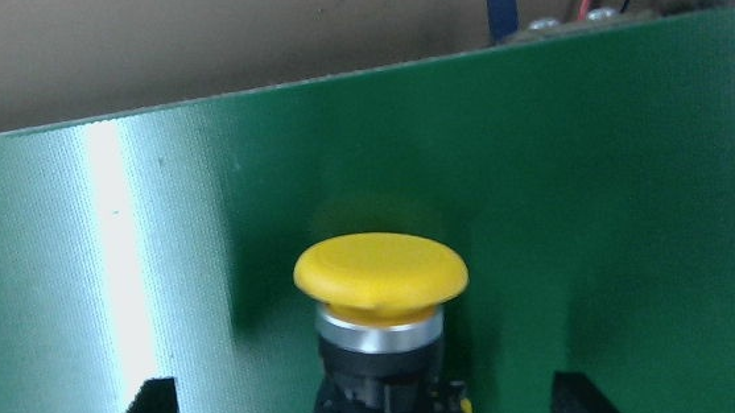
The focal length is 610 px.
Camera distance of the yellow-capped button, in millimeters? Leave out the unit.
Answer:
140
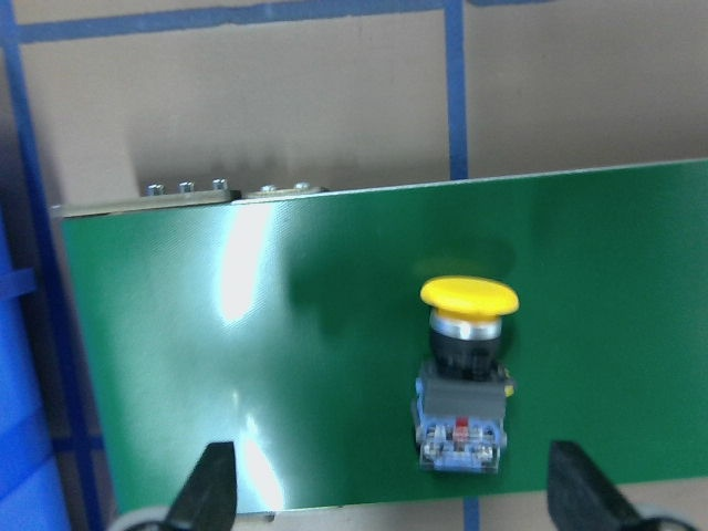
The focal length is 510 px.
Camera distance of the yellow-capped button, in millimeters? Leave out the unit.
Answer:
215
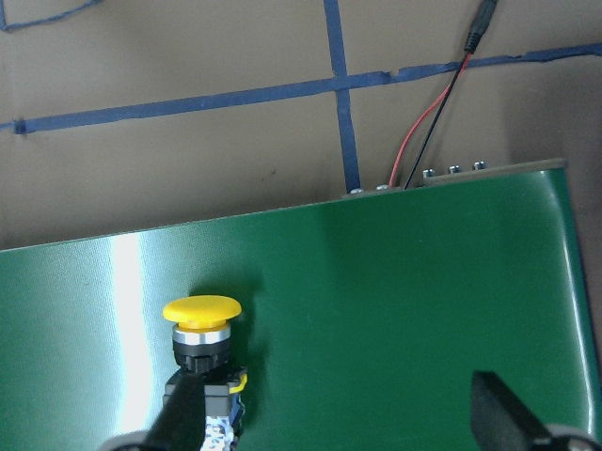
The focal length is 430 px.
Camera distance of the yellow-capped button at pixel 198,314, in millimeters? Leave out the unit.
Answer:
229
